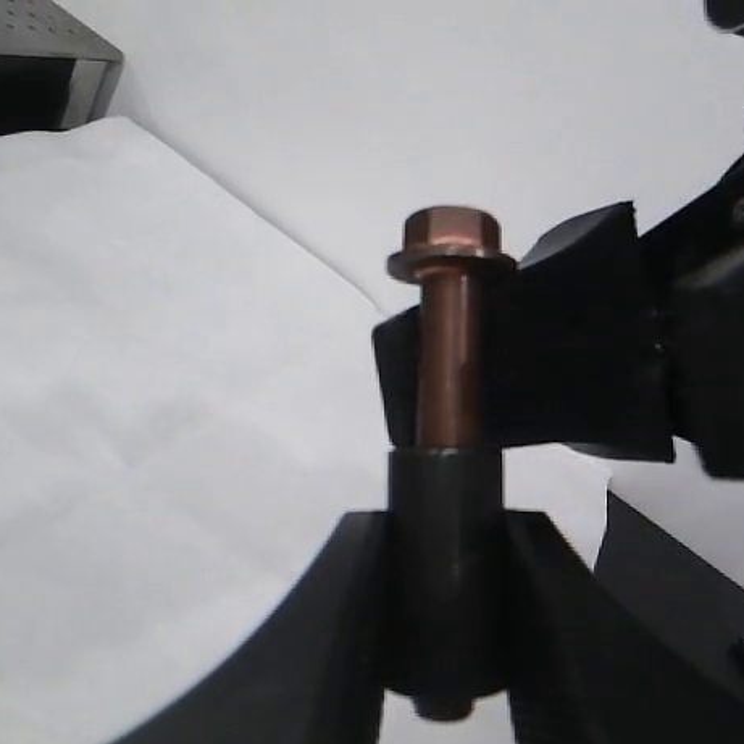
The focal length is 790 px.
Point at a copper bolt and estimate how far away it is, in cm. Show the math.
Pixel: (447, 339)
Opposite edges: (451, 207), (451, 447)
Size in the image = 447 − 207 = 240 px
Physical size ≈ 3.5 cm
Depth = focal length × physical size / size in the image = 790 × 3.5 / 240 = 11.5 cm
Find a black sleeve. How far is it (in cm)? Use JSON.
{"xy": [447, 565], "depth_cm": 10.5}
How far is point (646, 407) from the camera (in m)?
0.162
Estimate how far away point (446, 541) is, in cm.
10.6
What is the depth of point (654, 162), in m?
0.629
